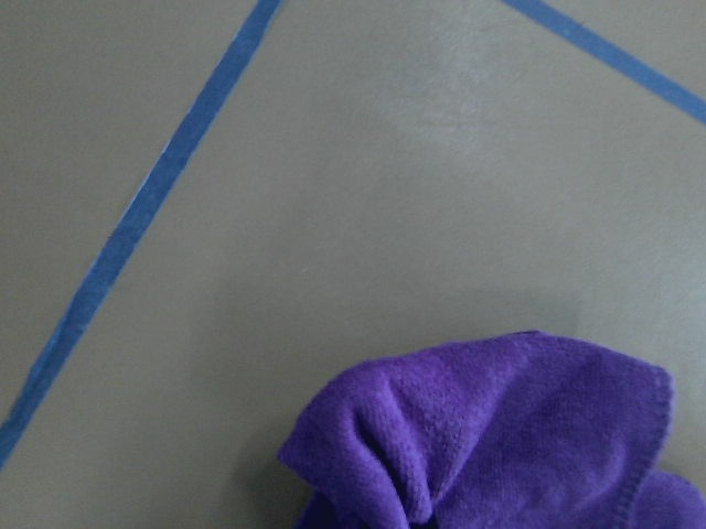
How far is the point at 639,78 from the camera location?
22.7 cm

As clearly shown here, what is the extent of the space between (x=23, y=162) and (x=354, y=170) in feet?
0.397

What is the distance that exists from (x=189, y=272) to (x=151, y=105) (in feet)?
0.214

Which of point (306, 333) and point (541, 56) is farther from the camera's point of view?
point (541, 56)

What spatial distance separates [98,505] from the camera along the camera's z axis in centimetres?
17.6

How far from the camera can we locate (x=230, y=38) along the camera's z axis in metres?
0.200

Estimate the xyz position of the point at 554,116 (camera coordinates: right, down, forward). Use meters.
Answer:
(0.086, -0.063, 0.219)

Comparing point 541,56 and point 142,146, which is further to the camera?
point 541,56

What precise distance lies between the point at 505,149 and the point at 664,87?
3.30 inches

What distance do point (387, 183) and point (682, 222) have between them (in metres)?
0.133

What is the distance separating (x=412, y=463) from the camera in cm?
14.5

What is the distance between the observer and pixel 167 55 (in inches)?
7.69

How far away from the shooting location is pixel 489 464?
0.159m

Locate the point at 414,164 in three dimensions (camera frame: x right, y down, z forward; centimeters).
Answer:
(2.4, -4.0, 20.7)

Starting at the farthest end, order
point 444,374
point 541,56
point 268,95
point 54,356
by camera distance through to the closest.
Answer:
point 541,56 > point 268,95 > point 54,356 > point 444,374

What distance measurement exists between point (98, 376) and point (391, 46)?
0.170 m

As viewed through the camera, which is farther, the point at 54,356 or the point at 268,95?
the point at 268,95

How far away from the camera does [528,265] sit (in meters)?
0.210

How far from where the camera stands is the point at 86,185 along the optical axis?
0.610 feet

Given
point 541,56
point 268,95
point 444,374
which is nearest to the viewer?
point 444,374

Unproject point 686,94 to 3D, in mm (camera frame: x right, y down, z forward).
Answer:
(151, -77, 230)

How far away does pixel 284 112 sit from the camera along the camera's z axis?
0.200 m

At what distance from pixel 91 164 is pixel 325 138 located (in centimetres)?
8.8
